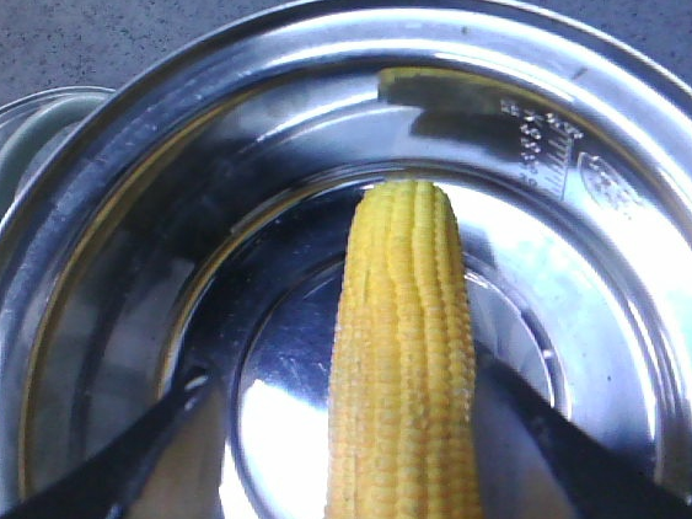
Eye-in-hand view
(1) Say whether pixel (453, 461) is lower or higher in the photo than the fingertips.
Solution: In the photo, pixel (453, 461) appears lower than the fingertips.
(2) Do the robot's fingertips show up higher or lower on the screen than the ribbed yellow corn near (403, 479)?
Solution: The robot's fingertips are higher in the image.
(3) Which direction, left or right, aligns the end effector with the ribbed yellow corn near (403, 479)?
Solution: I'd say right.
